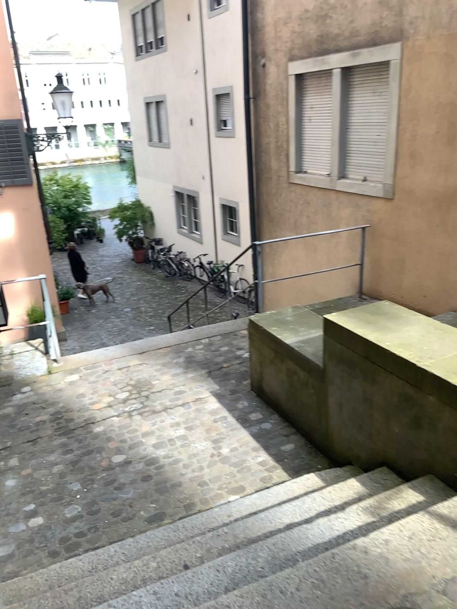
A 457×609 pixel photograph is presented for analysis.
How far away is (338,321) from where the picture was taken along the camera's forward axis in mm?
2916

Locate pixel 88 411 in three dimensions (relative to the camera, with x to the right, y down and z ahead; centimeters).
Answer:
(-111, 91, 405)

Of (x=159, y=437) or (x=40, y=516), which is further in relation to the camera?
(x=159, y=437)

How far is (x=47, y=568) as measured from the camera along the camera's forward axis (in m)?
2.42

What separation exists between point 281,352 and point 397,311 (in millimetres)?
873

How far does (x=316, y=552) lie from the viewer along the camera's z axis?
1.94m

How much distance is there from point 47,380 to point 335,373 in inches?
108

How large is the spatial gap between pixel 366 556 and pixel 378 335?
1.19 metres

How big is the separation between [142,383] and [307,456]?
1.73m

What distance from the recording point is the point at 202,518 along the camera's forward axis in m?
2.73

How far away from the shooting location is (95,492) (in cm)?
315

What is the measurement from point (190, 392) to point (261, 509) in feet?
5.79

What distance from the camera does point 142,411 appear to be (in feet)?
13.2

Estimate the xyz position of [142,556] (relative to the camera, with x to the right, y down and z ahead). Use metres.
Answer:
(-0.39, 1.19, 2.34)

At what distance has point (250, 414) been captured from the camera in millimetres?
3896

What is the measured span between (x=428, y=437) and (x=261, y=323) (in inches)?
66.6

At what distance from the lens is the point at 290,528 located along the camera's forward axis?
226 centimetres

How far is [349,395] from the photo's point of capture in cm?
296

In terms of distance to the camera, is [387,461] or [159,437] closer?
[387,461]

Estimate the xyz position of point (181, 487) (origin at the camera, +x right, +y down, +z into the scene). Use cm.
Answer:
(-29, 117, 313)
